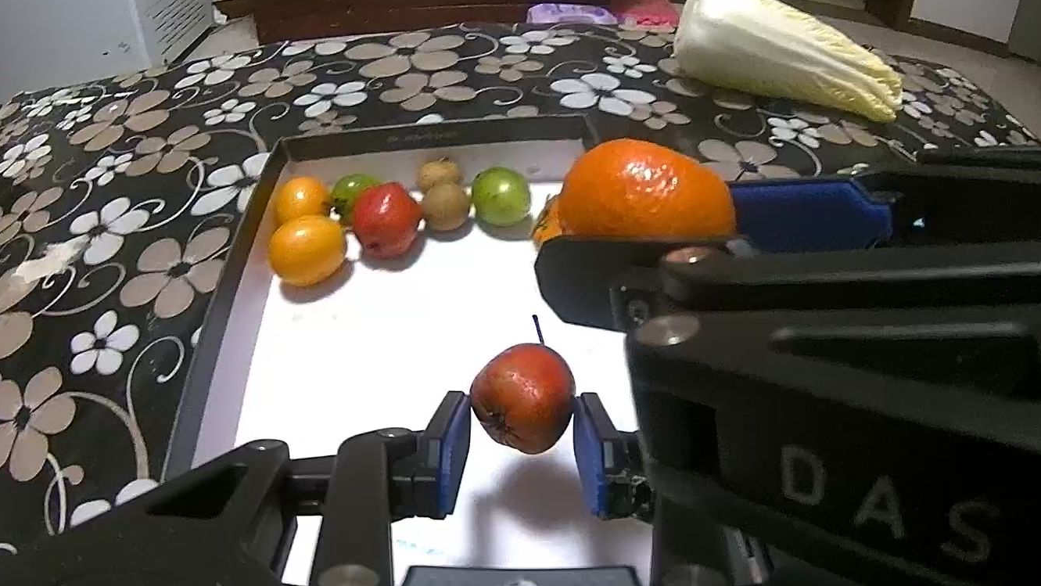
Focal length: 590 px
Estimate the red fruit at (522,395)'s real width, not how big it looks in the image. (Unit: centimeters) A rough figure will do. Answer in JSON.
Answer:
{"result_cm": 3}
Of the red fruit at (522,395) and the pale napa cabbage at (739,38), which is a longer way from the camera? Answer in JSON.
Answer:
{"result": "pale napa cabbage"}
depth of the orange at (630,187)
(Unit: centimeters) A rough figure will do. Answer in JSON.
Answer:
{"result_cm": 12}
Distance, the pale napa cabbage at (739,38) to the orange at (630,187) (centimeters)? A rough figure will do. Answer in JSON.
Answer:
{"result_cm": 35}
